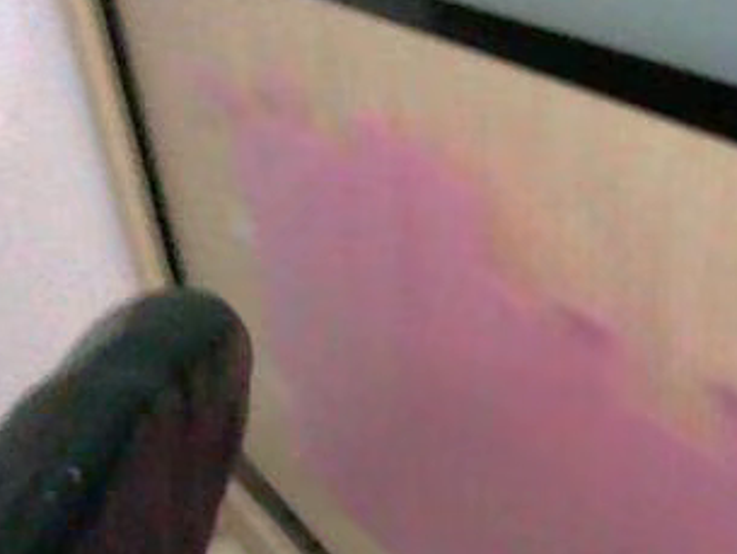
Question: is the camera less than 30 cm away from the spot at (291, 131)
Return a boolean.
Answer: false

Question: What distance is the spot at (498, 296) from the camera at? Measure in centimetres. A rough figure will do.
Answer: around 52 cm

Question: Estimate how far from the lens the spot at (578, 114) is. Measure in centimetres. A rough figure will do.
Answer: around 41 cm

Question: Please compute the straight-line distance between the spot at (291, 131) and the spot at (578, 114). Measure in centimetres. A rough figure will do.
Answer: around 30 cm

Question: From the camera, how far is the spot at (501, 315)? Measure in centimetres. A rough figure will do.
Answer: around 52 cm

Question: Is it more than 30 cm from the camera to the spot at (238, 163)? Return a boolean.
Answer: true

